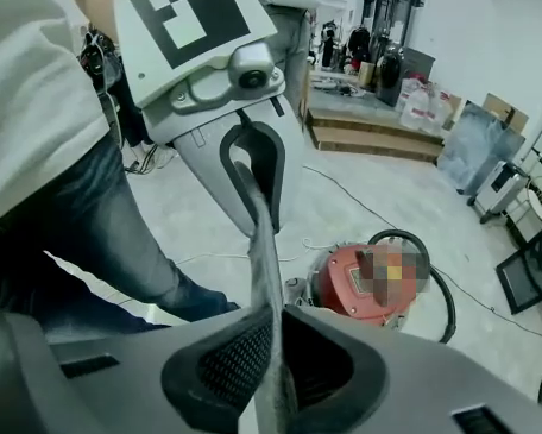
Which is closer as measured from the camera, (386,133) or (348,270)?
(348,270)

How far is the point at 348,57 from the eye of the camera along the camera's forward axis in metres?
4.072

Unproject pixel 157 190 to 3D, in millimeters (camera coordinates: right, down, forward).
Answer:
(-897, -206, 1284)

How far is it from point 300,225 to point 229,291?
1.800ft

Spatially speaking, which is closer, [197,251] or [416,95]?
[197,251]

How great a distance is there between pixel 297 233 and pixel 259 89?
3.136 feet

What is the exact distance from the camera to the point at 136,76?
81 mm

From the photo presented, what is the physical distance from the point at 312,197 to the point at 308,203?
6.7 centimetres

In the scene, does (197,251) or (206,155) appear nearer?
(206,155)

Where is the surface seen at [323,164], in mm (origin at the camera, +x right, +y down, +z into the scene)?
(459, -457, 1487)

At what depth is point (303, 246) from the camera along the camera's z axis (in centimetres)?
96.9

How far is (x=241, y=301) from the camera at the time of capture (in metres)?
0.794

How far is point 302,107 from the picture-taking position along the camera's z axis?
71.42 inches

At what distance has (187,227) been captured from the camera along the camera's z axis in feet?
3.487

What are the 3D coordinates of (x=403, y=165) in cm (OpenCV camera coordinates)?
(134.8, -52.7, 153.3)

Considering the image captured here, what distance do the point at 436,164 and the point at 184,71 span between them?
8.292ft

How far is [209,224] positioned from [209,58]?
1060 mm

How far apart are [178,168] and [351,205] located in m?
1.444

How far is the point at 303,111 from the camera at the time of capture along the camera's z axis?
5.996 feet

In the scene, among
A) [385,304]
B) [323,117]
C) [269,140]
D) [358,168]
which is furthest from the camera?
[323,117]

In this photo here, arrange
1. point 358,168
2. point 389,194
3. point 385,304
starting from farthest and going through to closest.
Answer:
point 358,168, point 389,194, point 385,304

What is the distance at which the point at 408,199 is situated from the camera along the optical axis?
1218 millimetres

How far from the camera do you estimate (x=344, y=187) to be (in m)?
1.299
